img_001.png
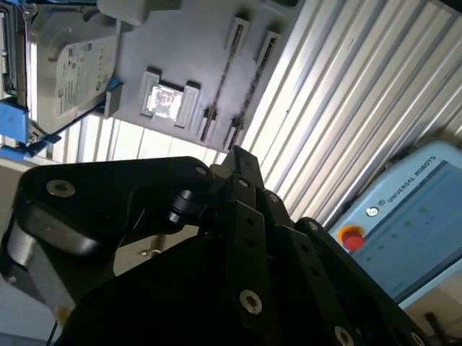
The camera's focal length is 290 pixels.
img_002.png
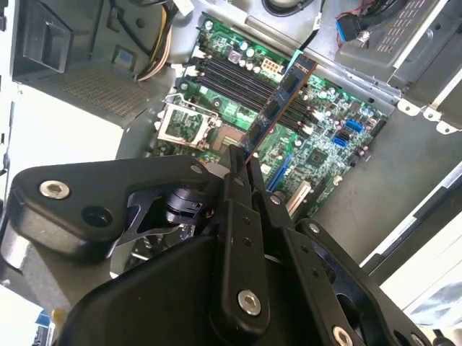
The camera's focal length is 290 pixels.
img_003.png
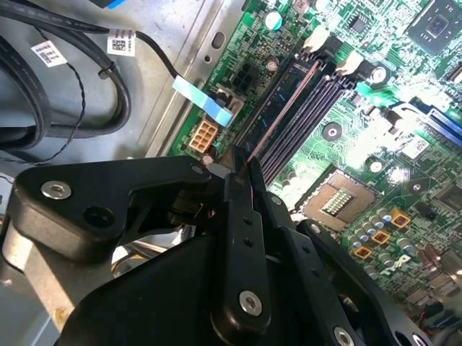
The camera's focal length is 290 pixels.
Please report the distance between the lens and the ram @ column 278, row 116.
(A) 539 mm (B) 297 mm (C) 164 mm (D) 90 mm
(C) 164 mm

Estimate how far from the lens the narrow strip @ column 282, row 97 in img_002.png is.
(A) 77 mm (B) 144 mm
(B) 144 mm

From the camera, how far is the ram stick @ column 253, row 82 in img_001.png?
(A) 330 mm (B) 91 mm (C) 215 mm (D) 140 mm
(A) 330 mm

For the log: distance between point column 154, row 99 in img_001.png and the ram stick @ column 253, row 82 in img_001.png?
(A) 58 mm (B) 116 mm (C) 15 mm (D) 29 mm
(B) 116 mm

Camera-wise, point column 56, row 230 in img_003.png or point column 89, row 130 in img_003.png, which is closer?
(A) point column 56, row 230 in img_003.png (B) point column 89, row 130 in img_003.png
(A) point column 56, row 230 in img_003.png

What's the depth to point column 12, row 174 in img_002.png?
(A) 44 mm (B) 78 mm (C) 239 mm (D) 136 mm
(C) 239 mm

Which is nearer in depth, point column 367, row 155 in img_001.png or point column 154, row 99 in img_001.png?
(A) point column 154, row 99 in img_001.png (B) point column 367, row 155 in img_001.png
(A) point column 154, row 99 in img_001.png

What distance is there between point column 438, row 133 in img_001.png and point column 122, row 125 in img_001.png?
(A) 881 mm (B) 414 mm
(B) 414 mm

